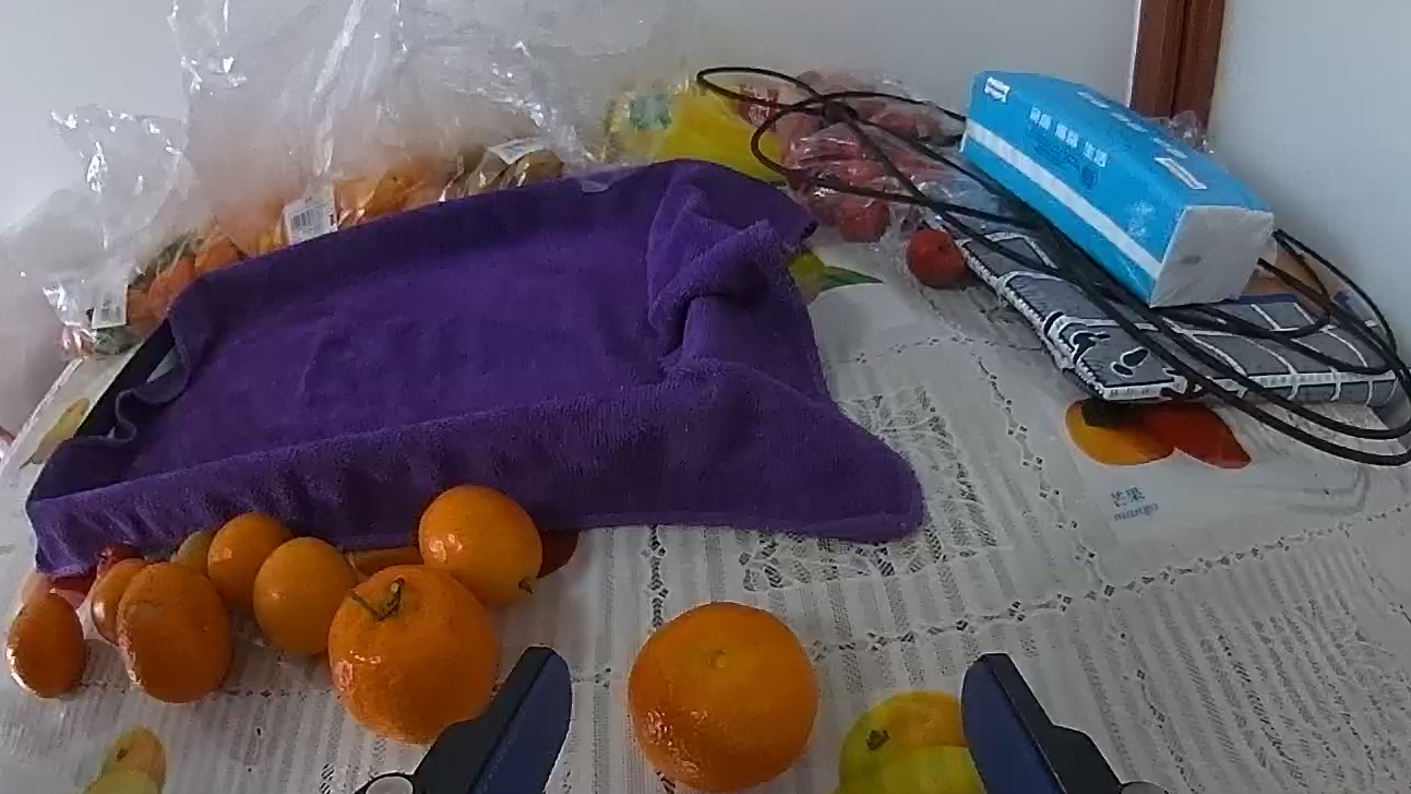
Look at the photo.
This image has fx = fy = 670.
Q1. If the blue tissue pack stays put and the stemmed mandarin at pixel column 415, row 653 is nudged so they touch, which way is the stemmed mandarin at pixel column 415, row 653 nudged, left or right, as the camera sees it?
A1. Right

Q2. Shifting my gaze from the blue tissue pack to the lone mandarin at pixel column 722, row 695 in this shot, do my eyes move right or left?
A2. Left

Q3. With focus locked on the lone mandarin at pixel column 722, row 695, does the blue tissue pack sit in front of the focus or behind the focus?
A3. Behind the focus

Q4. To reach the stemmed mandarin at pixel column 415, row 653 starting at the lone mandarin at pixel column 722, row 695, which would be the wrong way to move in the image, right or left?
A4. Right

